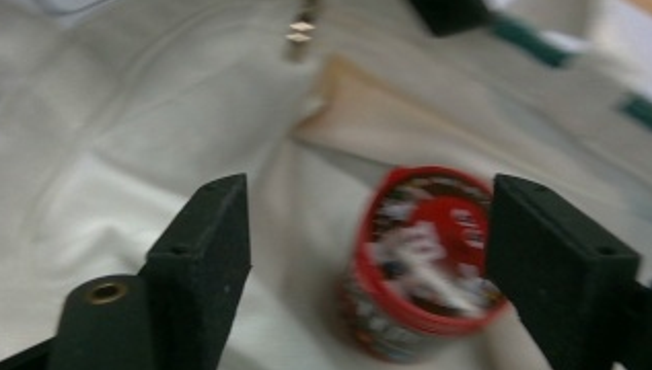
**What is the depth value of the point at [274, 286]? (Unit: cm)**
21.6

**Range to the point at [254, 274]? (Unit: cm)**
21.6

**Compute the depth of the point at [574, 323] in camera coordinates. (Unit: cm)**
7.2

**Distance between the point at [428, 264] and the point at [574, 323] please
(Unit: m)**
0.085

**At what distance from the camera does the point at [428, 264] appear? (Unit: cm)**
15.7

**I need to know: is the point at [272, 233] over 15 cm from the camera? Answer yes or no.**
yes

